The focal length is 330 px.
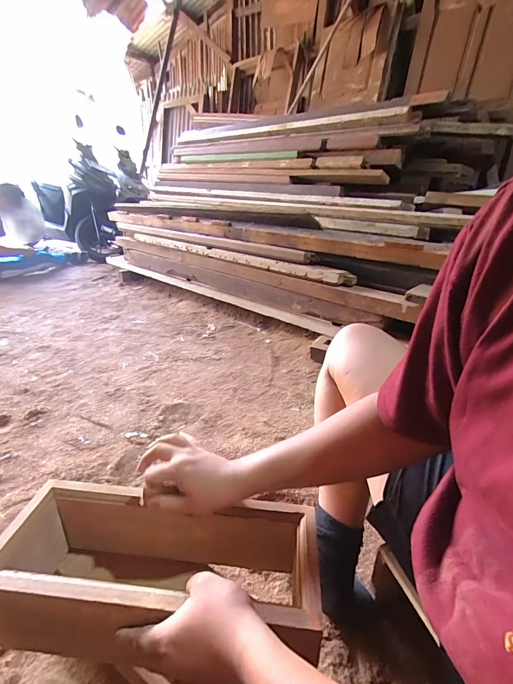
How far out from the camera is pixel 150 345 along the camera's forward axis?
5.076 ft

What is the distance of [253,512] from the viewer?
0.45 m

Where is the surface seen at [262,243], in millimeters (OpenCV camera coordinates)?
(30, -482, 1598)

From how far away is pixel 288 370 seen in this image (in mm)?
1319

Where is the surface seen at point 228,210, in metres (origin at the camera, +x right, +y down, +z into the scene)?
(-0.171, -0.796, 1.968)

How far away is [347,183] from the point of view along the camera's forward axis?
1.72 metres

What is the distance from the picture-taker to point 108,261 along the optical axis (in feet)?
8.57

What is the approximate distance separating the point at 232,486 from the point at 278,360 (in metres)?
0.97

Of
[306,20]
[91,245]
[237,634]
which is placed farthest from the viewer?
[91,245]

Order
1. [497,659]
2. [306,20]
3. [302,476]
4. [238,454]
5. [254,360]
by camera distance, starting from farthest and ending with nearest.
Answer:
[306,20] > [254,360] > [238,454] > [302,476] > [497,659]

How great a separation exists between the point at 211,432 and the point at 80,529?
533 millimetres

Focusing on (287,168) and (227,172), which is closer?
(287,168)

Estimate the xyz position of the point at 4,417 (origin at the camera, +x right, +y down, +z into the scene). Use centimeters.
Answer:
(-77.4, 23.0, 100.0)

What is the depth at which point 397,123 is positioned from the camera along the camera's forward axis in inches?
59.40

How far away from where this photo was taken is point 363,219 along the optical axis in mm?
1606

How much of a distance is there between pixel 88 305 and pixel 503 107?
2496 mm

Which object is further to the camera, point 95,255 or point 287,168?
point 95,255

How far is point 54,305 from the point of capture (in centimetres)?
195.6

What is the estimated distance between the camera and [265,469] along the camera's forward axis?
1.423ft

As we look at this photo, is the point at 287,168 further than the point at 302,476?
Yes

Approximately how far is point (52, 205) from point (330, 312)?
1.91m

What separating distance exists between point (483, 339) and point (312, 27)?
2536mm

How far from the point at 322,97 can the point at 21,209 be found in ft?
6.55
